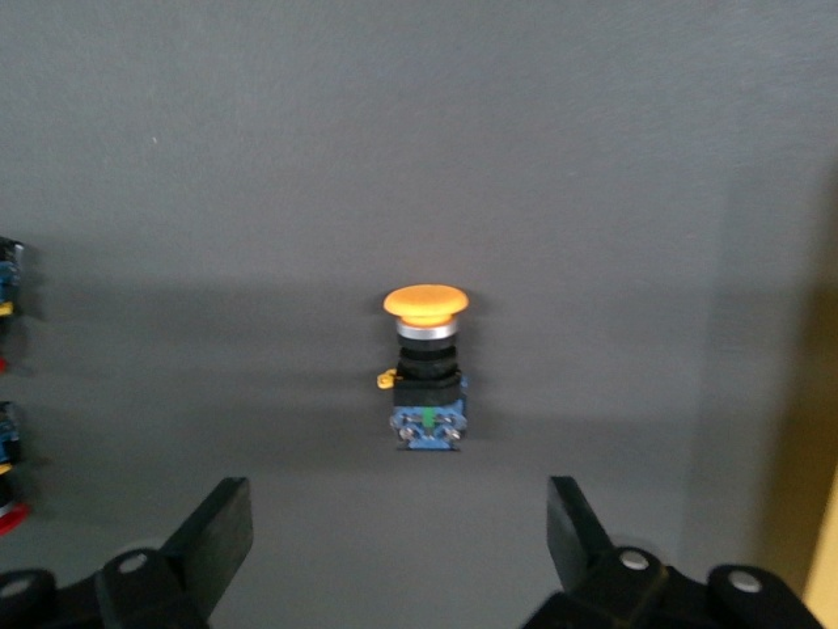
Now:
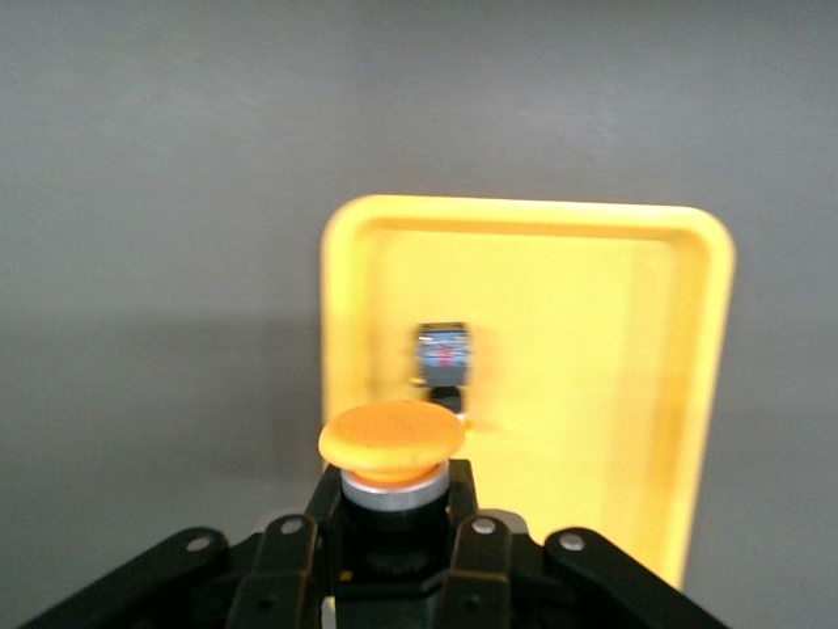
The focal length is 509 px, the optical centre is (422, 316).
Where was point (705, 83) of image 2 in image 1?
out of view
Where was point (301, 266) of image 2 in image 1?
[796, 211]
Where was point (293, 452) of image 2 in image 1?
[724, 486]
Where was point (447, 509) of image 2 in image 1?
on the gripper
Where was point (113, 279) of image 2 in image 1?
[491, 235]
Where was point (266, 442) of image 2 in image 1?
[686, 471]
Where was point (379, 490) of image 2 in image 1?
moved
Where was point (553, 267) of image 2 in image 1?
out of view
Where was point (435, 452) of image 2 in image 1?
moved
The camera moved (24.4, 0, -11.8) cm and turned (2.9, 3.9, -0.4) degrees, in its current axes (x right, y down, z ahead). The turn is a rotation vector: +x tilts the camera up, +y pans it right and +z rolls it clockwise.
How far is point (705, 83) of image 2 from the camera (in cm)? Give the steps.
In image 1: out of view, so can't triangulate
Depth by eye ≈ 33.1 cm
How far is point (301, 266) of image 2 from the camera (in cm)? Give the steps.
In image 1: (796, 211)
Lens distortion: small
Corrected for the turn = (796, 211) rotated by (-2.9, -3.9, 0.4) degrees = (743, 244)
Parallax in x = 743 − 301 = 442 px
Pixels from centre = 743 − 422 = 321 px
Depth = (focal length × move right − pixels from centre × move ahead) ÷ parallax = (509 × 24.4 − 321 × (-11.8)) ÷ 442 = (12419.6 − (-3787.8)) ÷ 442 = 16207.4 ÷ 442 = 36.7 cm
